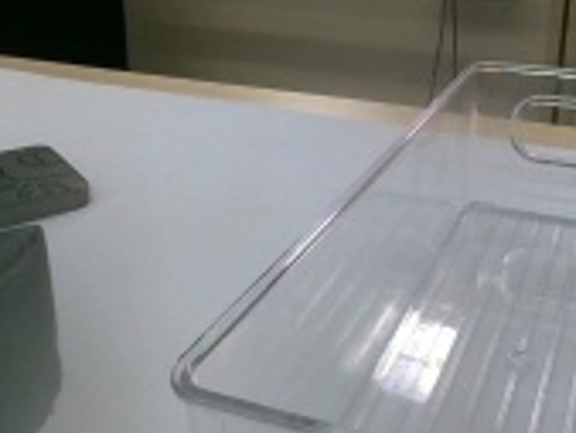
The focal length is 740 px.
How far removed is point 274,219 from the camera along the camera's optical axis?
36.4cm

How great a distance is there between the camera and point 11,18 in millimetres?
1597

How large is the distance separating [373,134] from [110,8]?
3.760 ft

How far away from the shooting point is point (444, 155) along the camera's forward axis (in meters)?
0.31

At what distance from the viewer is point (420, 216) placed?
28.6 centimetres

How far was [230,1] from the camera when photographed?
1.73 metres

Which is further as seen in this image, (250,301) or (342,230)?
(342,230)

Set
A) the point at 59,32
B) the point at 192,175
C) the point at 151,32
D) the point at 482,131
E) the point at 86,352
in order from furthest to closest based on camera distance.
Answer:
the point at 151,32
the point at 59,32
the point at 192,175
the point at 482,131
the point at 86,352

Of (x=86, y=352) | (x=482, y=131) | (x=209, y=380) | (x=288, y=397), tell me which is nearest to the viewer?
(x=209, y=380)

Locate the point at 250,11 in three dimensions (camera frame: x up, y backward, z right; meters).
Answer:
(0.475, -1.721, -0.084)

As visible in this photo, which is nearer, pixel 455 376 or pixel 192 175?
pixel 455 376

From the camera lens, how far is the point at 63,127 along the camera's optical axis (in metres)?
0.50

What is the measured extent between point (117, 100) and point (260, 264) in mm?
275

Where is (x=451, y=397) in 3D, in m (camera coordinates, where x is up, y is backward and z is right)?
(-0.060, -0.243, 0.054)

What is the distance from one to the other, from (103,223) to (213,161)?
0.291 ft

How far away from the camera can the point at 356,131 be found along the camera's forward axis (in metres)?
0.47

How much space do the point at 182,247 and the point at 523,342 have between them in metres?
0.16

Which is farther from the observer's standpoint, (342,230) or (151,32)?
(151,32)

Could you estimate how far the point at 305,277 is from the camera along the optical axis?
0.624 feet

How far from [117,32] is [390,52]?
1.885ft

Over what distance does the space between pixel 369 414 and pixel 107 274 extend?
141 mm

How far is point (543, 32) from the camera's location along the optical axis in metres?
1.46

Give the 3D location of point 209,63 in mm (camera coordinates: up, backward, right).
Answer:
(377, -1830, -189)
